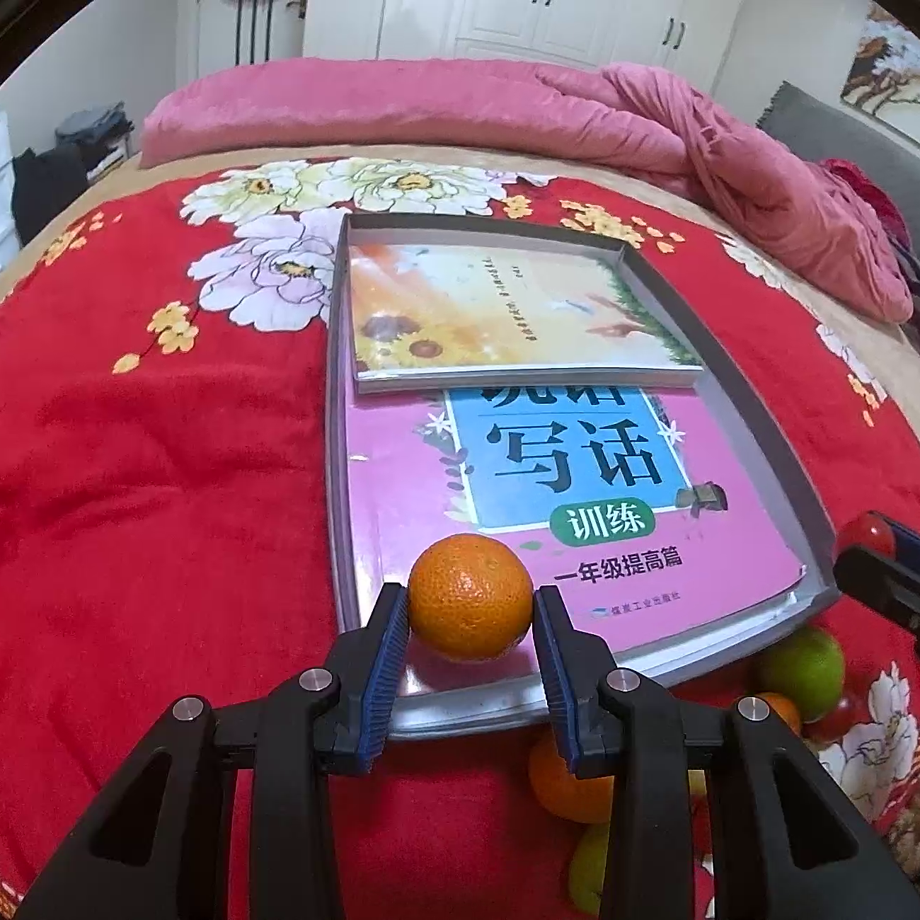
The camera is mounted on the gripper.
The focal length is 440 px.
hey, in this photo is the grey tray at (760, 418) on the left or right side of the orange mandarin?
right
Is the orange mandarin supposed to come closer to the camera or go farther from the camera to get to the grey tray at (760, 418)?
farther
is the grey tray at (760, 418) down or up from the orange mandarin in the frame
up
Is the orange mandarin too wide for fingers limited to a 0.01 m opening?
yes
